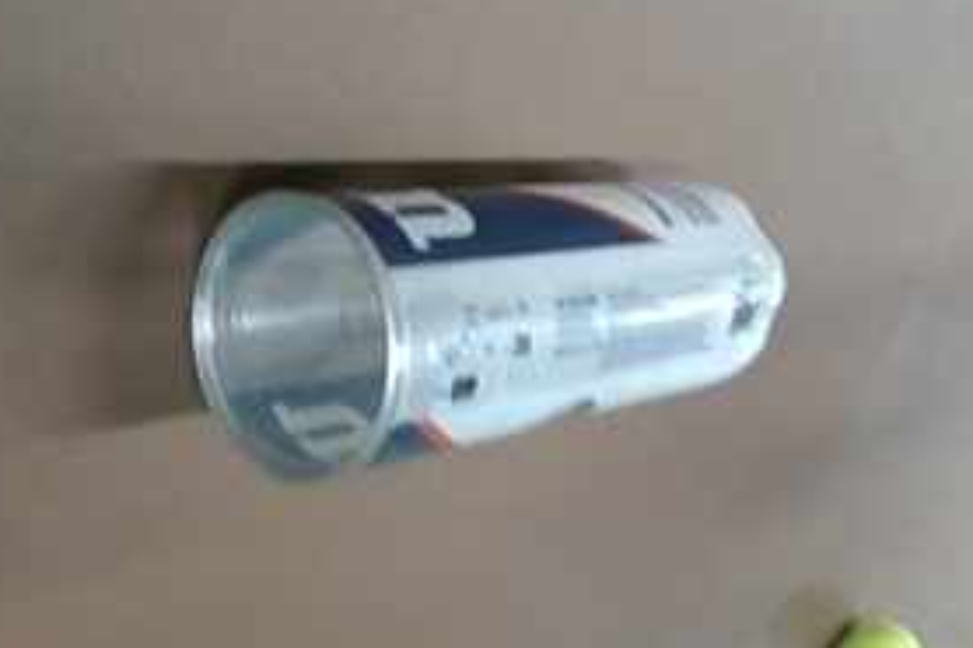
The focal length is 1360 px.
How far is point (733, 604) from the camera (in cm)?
81.3
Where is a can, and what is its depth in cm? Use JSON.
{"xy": [372, 331], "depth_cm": 33.8}
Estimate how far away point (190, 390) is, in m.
0.387
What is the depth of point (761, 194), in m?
0.586
